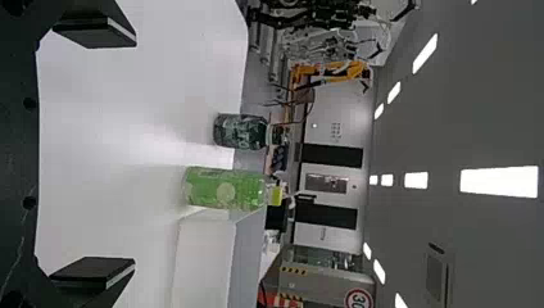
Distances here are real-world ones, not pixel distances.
The distance from the point at [481, 257] to the point at [440, 104] is 2.4 m.
The 3D distance between the point at [490, 144] and the point at [322, 293] comes to 5.1 m.
The distance between the lens and the point at [481, 257] is 2.9 m.
The distance from the camera to the point at [259, 122] is 0.5 m.
Of the point at [326, 149] and the point at [440, 104], the camera is farther from the point at [326, 149].
The point at [322, 293] has a depth from the camera of 6.6 m.
The point at [259, 122] and the point at [358, 227] sit about 9.3 m from each other.
